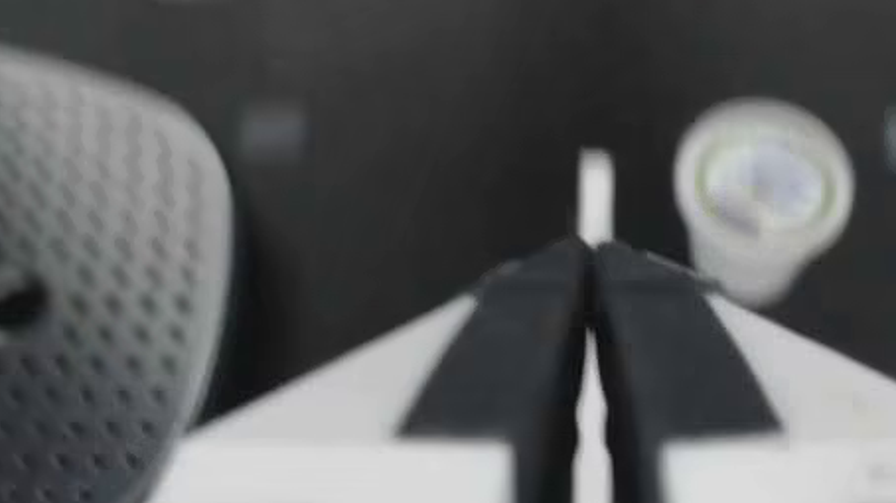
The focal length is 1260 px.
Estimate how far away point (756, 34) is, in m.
0.431
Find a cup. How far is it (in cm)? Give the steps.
Position in the image: (762, 172)
Endpoints: (689, 129), (819, 253)
Size in pixels = √((819 - 689)² + (253 - 129)²) = 180 px
Real size ≈ 5.3 cm
Depth = focal length × real size / size in pixels = 1260 × 5.3 / 180 = 37.1 cm
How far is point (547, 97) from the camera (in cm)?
41.6
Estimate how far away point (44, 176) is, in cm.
37.0
